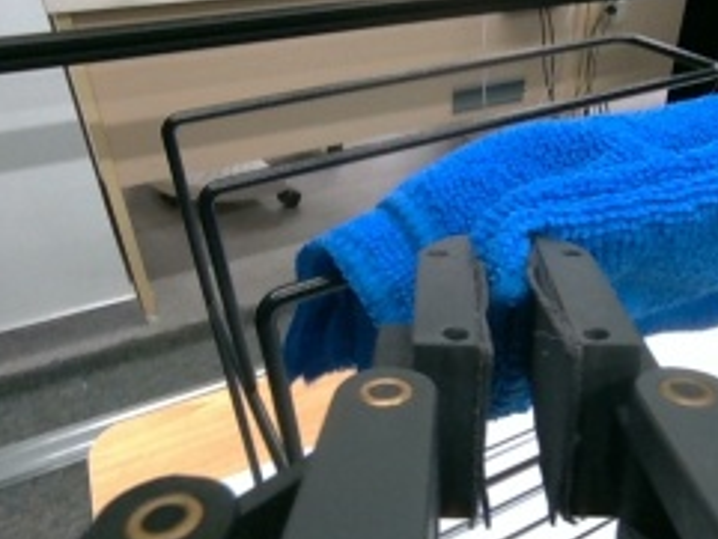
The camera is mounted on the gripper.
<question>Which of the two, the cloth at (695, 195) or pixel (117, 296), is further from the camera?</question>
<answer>Given the cloth at (695, 195) and pixel (117, 296), the farther one from the lens is pixel (117, 296).</answer>
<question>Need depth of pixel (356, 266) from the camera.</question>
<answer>From the lens, pixel (356, 266) is about 11 centimetres away.</answer>
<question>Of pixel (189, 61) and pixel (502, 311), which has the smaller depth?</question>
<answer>The nearer to the camera, of pixel (189, 61) and pixel (502, 311), is pixel (502, 311).</answer>
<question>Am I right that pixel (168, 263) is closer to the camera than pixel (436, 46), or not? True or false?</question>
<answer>False</answer>
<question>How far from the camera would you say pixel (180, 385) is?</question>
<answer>The depth at pixel (180, 385) is 135 centimetres.</answer>
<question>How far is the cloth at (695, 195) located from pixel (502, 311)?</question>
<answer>Measured in 3D, the distance from the cloth at (695, 195) to pixel (502, 311) is 6 centimetres.</answer>
